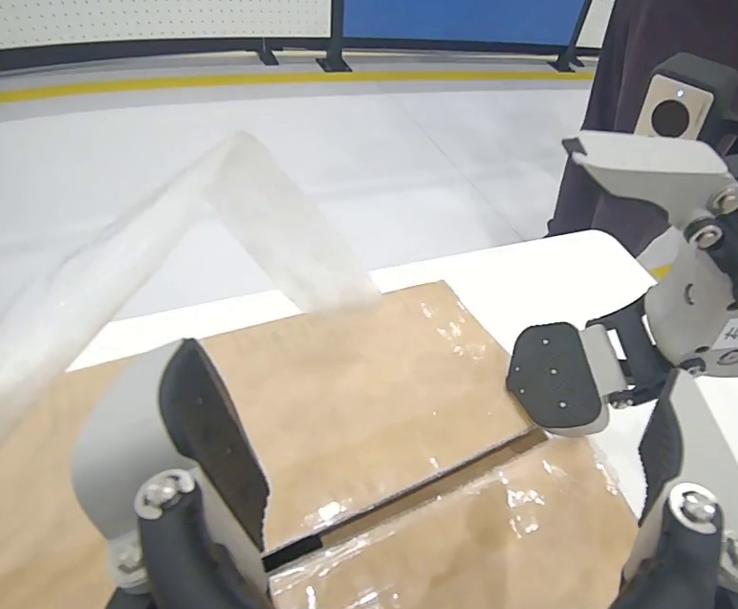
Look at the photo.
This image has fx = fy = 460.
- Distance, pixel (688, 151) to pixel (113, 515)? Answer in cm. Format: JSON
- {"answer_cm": 16.9}
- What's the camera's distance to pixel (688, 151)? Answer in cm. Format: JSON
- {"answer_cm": 12.7}
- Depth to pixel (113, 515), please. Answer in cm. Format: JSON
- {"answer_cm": 8.3}
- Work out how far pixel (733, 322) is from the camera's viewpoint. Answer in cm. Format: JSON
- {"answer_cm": 15.2}
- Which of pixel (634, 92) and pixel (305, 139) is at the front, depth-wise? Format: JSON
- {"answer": "pixel (634, 92)"}
